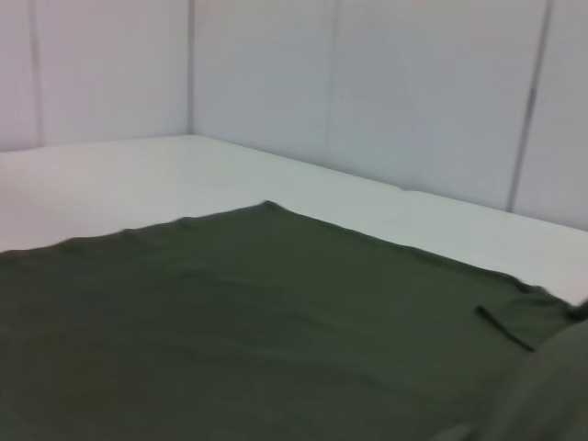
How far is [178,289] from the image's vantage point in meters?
0.541

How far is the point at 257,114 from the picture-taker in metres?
1.255

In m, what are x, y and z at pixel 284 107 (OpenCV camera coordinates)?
(-0.007, -0.250, 1.203)

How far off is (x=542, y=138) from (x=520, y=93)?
0.259ft

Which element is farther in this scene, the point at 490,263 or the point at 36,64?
the point at 36,64

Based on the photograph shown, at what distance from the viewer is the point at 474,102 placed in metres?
0.938

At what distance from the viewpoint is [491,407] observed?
1.325 ft

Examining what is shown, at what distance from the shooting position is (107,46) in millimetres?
1117

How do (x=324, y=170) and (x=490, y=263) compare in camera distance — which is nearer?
(x=490, y=263)

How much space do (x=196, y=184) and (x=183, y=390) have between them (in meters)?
0.583

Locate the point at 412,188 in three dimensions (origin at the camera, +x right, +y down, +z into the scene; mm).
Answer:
(233, -65, 1043)

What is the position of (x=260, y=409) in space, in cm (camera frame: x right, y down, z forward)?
(-1.8, 12.4, 37.6)

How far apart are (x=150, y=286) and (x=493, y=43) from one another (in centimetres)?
67.8

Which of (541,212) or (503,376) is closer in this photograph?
(503,376)

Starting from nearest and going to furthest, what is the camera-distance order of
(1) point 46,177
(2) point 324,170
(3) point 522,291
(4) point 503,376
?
(4) point 503,376
(3) point 522,291
(1) point 46,177
(2) point 324,170

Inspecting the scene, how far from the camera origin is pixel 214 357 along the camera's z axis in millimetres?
430

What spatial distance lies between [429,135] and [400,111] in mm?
73

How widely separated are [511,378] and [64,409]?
0.325 meters

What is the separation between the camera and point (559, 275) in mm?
671

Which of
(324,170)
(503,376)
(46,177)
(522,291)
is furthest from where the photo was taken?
(324,170)

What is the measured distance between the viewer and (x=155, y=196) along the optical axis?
0.848 metres

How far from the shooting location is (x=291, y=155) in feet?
4.002

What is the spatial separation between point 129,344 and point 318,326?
16.0 centimetres
